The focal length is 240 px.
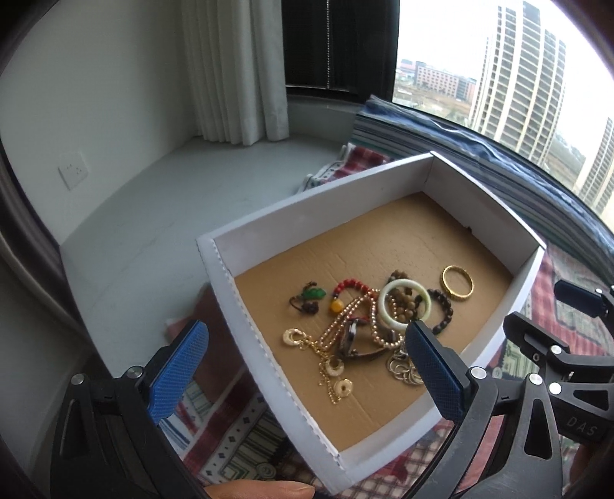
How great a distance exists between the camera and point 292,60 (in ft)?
1.982

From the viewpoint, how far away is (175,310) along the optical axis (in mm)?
310

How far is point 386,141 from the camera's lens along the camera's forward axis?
523mm

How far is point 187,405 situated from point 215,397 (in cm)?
3.9

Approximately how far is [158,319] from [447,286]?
0.440 metres

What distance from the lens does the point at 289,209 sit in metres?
0.301

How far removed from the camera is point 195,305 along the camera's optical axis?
31.1 centimetres

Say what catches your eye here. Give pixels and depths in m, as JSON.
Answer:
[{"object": "white box", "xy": [307, 209], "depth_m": 0.322}]

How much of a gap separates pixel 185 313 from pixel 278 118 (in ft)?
1.850

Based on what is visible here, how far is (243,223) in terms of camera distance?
27.7 cm

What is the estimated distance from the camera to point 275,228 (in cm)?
31.3

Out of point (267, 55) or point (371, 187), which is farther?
point (267, 55)

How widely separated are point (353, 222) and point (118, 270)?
0.455 metres

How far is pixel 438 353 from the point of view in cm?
7.6

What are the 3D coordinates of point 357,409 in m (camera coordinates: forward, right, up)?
(0.223, 0.060, -0.176)

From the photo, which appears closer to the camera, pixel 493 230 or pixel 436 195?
pixel 493 230

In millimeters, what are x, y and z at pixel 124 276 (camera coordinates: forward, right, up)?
(347, -334, -40)

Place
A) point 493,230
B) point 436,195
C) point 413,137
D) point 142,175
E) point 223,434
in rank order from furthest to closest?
1. point 142,175
2. point 413,137
3. point 436,195
4. point 493,230
5. point 223,434
